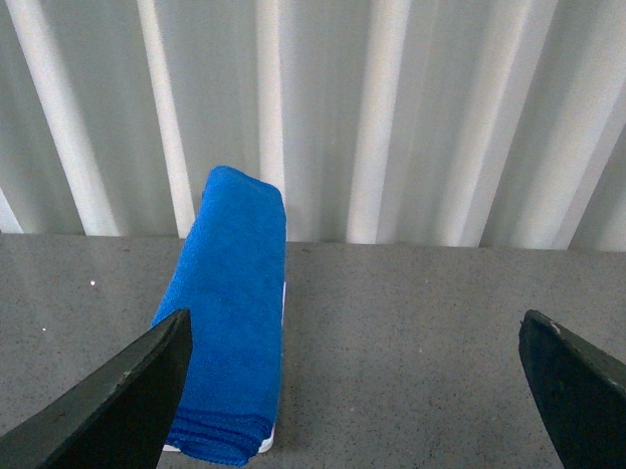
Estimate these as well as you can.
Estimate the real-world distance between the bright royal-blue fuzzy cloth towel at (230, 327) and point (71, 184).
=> Roughly 0.474 metres
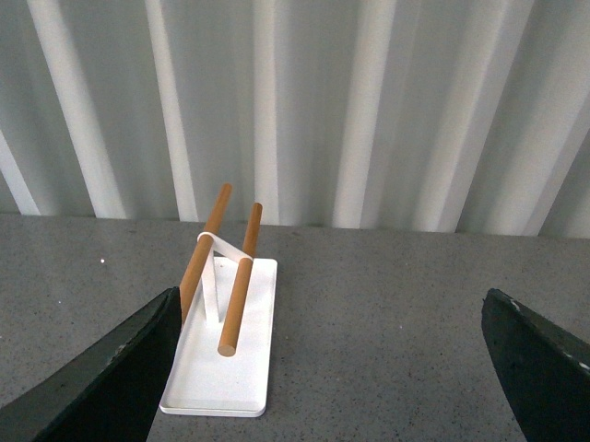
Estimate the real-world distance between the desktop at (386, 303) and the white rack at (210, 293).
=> Roughly 0.243 metres
